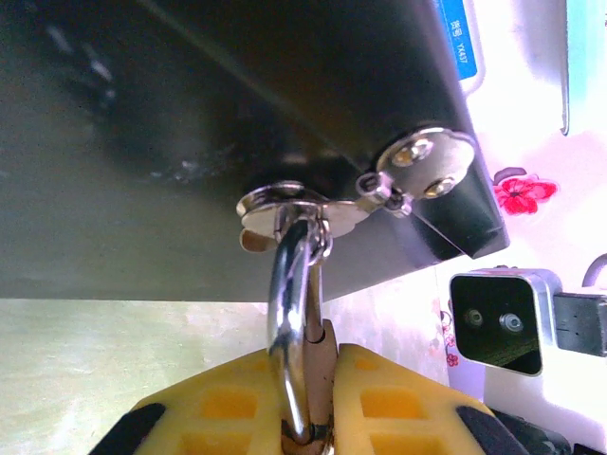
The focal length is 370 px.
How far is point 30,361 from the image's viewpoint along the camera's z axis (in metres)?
0.102

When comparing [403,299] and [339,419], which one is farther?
[403,299]

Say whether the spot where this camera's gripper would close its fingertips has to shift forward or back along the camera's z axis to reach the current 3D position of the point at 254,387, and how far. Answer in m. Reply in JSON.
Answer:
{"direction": "back", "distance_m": 0.025}

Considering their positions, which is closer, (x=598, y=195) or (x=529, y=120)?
(x=529, y=120)

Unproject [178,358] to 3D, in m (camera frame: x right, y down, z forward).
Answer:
(-0.049, 0.051, 0.145)

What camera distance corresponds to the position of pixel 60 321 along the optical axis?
0.110 meters

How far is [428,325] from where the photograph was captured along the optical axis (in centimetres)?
49.9

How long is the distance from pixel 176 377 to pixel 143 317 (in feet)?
0.092

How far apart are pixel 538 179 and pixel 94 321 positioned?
0.676 meters

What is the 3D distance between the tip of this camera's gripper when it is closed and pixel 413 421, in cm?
3.9

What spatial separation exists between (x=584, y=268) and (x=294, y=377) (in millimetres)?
656

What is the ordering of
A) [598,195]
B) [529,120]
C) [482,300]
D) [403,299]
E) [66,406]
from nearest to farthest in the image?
1. [66,406]
2. [482,300]
3. [529,120]
4. [403,299]
5. [598,195]

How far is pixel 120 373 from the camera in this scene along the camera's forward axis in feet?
0.406

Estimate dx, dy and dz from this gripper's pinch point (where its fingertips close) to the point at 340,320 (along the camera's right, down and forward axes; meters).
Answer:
(0.026, 0.039, 0.178)

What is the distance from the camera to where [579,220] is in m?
0.571

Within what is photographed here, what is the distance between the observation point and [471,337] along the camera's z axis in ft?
0.578

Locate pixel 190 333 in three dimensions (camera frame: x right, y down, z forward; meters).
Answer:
(-0.046, 0.043, 0.152)

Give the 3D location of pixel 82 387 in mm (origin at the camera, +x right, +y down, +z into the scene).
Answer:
(-67, 49, 113)

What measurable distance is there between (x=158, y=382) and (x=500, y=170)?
2.156 ft

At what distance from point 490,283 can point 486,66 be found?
0.160 metres

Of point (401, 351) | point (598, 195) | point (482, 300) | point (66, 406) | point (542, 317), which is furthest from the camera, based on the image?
point (598, 195)

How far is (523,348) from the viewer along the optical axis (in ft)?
0.513

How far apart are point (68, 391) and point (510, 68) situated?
0.951 ft

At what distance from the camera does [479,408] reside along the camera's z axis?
0.064 metres

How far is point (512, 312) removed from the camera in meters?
0.160

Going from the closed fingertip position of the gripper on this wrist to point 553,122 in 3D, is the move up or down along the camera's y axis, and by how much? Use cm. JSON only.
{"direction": "up", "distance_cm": 10.3}

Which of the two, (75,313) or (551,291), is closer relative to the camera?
(75,313)
